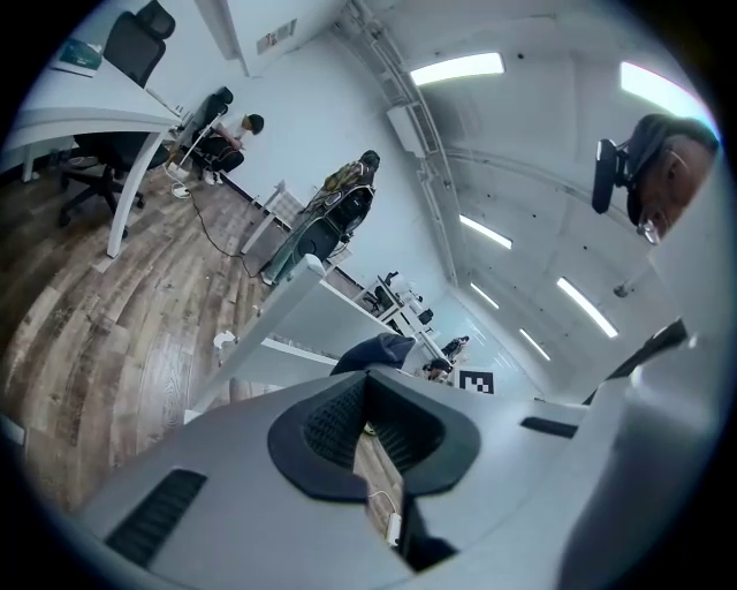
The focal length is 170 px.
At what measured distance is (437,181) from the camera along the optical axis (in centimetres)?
328.6

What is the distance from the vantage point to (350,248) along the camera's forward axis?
3942 mm

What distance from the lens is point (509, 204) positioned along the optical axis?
2.585 meters

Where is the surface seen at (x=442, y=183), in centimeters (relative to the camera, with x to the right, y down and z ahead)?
(166.3, -232.3, 323.2)

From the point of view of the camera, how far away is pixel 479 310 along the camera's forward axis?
5.513 meters

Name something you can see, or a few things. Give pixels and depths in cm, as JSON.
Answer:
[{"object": "cloth", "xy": [375, 352], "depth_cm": 22.9}]

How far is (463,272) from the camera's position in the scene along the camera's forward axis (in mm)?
5691

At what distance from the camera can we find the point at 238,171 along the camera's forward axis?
208.6 centimetres

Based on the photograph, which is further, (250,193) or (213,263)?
(250,193)

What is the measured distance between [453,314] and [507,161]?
513.4cm

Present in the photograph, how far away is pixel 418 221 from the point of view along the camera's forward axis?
168.16 inches

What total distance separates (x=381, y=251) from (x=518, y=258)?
11.361 feet

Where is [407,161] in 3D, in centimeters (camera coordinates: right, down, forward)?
(87.5, -274.3, 314.1)

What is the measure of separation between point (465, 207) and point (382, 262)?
2.593 metres

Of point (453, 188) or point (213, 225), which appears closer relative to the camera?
point (213, 225)

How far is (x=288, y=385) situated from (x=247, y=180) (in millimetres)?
3319

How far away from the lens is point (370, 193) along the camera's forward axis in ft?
4.324

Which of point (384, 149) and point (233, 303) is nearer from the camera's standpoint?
point (233, 303)
